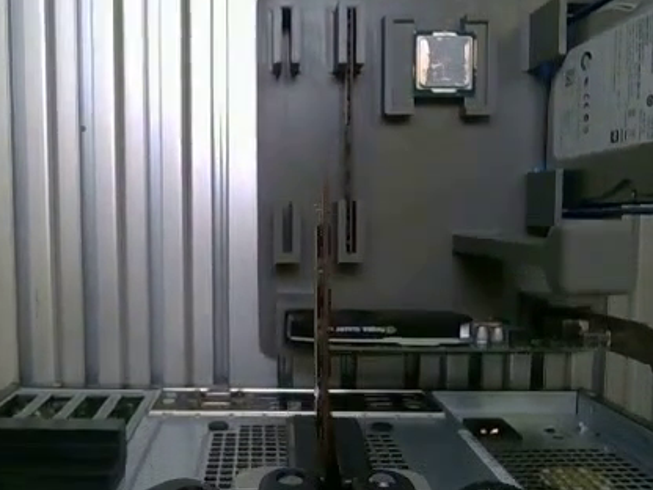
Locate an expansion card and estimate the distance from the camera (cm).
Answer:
[402,330], 30.3 cm

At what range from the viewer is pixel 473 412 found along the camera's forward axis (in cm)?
37.0

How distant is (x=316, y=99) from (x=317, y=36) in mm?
35

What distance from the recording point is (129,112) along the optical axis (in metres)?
0.360

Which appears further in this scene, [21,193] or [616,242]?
[21,193]

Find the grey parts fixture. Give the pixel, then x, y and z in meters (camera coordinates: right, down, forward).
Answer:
(402, 187), at (0.044, -0.033, 0.371)

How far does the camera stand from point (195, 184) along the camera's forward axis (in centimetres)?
36.6

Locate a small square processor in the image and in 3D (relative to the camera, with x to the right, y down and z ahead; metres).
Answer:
[446, 60], at (0.067, -0.104, 0.359)

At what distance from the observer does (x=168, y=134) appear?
0.363m

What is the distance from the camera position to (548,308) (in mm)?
356

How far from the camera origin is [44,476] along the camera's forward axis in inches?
8.50

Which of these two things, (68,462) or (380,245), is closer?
(68,462)

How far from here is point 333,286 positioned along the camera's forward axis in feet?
1.207

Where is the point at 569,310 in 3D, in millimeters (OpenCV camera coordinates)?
(132, 36, 347)

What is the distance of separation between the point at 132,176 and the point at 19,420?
165 millimetres

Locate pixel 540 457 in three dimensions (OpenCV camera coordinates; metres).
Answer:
(0.107, 0.106, 0.313)

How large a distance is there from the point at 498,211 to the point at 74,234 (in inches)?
9.95

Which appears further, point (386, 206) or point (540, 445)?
point (386, 206)

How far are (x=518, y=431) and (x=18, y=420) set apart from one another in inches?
10.18

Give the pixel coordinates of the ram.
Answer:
[325,305]

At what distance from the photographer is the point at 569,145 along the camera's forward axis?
351mm
